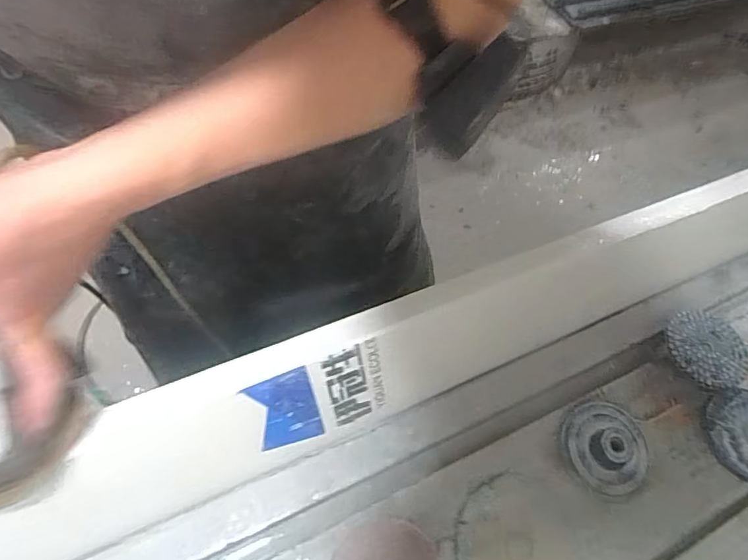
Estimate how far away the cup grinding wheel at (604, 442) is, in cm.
42.5
